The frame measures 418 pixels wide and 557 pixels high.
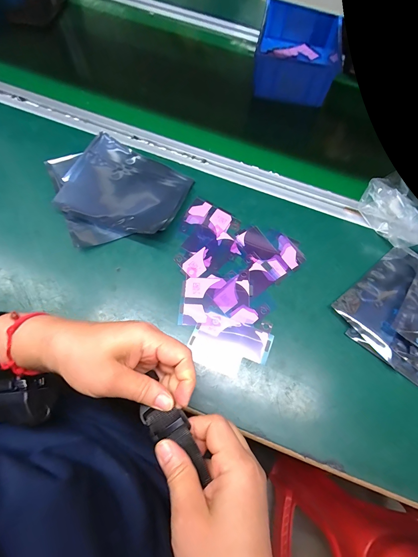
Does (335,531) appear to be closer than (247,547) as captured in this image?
No

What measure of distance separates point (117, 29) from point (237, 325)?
680mm

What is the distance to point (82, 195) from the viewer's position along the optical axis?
0.344m

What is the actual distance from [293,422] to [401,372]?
0.439 ft

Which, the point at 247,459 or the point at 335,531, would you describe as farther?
the point at 335,531

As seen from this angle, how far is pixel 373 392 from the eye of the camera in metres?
0.274

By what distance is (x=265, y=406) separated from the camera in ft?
0.866

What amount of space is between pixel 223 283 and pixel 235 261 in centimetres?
3.4

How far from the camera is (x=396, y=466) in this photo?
246 millimetres

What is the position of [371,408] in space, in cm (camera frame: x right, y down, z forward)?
(17.2, 13.8, 26.8)

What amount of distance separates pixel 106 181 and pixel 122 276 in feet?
0.431

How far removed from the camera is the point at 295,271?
327 mm

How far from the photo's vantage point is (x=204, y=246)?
33.3 cm

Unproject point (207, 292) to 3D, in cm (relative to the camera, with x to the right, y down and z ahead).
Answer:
(-0.2, 1.7, 30.9)

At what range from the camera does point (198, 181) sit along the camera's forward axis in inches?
14.56

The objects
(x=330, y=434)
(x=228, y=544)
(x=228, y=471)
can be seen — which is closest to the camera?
(x=228, y=544)

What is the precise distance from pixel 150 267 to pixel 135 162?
0.525ft

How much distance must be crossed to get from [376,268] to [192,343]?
248mm

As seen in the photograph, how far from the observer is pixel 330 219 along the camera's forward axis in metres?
0.365

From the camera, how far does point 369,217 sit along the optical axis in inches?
14.10

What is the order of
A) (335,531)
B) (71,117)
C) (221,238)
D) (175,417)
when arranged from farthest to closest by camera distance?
(335,531), (71,117), (221,238), (175,417)

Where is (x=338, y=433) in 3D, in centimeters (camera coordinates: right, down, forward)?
(13.2, 15.8, 25.6)

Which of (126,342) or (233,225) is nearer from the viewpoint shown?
(126,342)
